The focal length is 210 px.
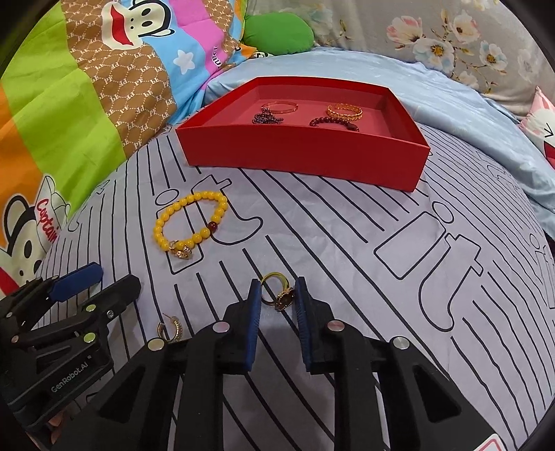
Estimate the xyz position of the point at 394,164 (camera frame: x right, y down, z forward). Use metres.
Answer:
(0.098, -0.058, 0.156)

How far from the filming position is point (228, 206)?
17.6cm

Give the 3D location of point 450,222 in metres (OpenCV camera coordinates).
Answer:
(0.154, -0.010, 0.147)

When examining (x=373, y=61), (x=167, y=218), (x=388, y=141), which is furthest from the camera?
(x=373, y=61)

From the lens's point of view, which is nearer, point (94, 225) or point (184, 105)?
point (94, 225)

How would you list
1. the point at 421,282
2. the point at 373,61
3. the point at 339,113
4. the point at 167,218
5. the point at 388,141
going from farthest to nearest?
the point at 373,61 → the point at 339,113 → the point at 167,218 → the point at 388,141 → the point at 421,282

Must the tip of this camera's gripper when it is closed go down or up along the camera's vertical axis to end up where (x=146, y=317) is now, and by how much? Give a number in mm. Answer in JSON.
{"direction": "down", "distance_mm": 22}

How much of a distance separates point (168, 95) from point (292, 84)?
0.238m

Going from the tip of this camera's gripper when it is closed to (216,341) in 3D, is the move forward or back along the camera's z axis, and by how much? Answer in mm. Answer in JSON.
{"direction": "back", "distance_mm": 62}

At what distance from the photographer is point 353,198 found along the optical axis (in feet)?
0.562

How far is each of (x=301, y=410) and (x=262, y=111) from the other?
375 mm

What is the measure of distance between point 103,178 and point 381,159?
0.370 meters

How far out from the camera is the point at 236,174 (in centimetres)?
20.3

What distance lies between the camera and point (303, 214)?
6.45 inches

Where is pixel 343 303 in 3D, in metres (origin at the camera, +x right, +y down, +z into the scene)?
(0.038, 0.042, 0.120)

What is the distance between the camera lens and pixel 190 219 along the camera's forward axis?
17.1 centimetres

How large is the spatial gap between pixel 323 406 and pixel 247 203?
15.6 cm

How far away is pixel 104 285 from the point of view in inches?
5.35

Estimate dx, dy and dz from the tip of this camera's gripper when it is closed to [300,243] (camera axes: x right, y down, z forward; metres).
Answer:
(0.014, -0.030, 0.019)

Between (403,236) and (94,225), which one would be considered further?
(94,225)

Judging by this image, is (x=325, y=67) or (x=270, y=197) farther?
(x=325, y=67)

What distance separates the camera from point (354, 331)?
0.071 m

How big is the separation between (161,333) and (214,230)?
0.279 ft

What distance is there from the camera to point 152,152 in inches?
10.33

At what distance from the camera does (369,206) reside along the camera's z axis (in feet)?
0.540

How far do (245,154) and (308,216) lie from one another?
8.9 centimetres

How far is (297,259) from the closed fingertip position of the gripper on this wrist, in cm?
2.5
